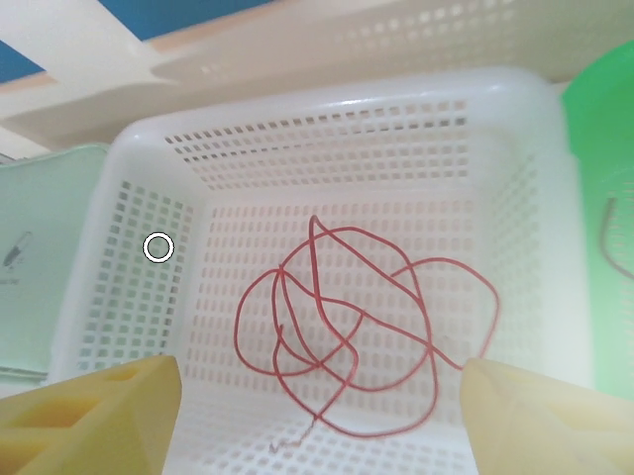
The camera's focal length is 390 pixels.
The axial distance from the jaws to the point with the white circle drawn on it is 0.253 m.
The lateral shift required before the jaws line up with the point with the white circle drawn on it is 0.151 m to the left.
